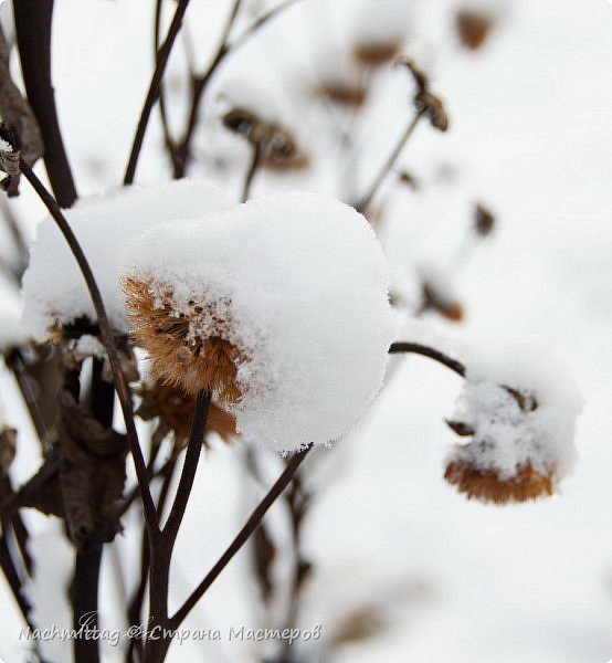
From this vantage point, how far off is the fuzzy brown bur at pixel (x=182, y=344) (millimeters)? 168 millimetres
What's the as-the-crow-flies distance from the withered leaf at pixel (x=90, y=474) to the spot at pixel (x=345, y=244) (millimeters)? 77 millimetres
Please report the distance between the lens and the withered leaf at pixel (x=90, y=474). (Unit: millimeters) 211 millimetres
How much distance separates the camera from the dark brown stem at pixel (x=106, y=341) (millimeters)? 180 millimetres
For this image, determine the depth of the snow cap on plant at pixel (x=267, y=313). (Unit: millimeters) 165 millimetres
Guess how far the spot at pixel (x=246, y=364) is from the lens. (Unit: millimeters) 167 millimetres
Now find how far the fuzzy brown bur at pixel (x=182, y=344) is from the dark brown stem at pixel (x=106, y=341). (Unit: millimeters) 19 millimetres
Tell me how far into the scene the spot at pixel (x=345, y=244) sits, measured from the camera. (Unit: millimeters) 171 millimetres
